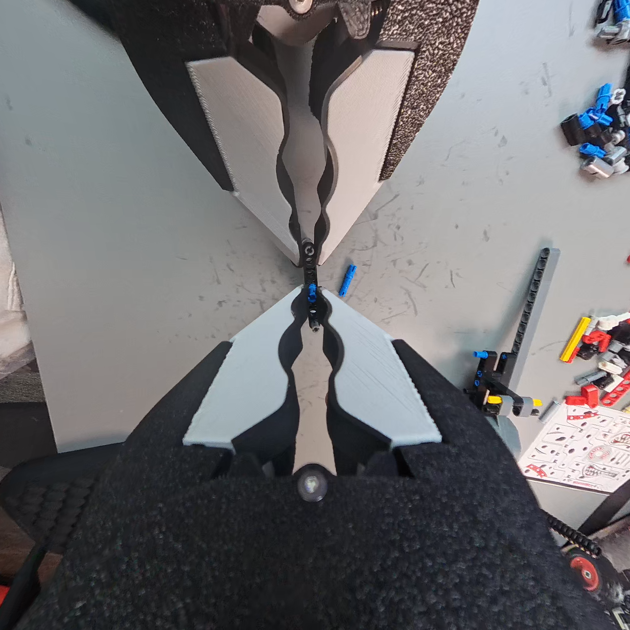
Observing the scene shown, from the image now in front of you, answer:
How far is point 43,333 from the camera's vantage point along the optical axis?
0.647 ft

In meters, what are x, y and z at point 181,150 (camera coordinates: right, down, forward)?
(-0.079, -0.098, 0.158)

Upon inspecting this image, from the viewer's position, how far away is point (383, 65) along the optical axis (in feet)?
0.26

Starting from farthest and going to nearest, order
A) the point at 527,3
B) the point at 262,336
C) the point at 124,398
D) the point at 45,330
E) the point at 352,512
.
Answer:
the point at 124,398 → the point at 45,330 → the point at 527,3 → the point at 262,336 → the point at 352,512

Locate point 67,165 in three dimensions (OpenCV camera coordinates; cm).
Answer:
(-14.8, -8.9, 15.8)

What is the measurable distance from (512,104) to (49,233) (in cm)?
29.8

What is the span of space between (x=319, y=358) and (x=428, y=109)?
0.17 m

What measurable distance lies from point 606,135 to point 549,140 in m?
0.03

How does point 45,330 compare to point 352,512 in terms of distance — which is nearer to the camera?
point 352,512

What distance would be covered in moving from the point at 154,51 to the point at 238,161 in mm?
34

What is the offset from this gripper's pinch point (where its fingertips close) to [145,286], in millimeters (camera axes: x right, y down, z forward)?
(-121, -6, 36)

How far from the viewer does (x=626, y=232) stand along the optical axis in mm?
187

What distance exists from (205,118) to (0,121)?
0.16m

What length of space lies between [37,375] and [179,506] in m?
0.35

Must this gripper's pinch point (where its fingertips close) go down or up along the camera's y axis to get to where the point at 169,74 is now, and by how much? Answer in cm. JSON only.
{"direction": "up", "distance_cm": 5.3}

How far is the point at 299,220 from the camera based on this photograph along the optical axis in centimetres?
17.6

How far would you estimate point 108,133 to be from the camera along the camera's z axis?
0.501 ft

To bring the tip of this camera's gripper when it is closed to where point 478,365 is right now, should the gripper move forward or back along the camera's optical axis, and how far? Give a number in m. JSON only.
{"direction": "forward", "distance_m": 0.060}

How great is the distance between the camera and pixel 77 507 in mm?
242

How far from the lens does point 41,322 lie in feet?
0.64

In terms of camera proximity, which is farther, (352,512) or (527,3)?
(527,3)

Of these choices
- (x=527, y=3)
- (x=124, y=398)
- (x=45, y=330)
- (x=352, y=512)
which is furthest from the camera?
(x=124, y=398)

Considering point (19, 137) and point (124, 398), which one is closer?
point (19, 137)

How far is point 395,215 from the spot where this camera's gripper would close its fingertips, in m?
0.08

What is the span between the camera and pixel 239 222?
17.5cm

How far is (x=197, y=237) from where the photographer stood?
17.7 cm

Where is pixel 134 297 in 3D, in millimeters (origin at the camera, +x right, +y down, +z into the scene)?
(-131, -13, 191)
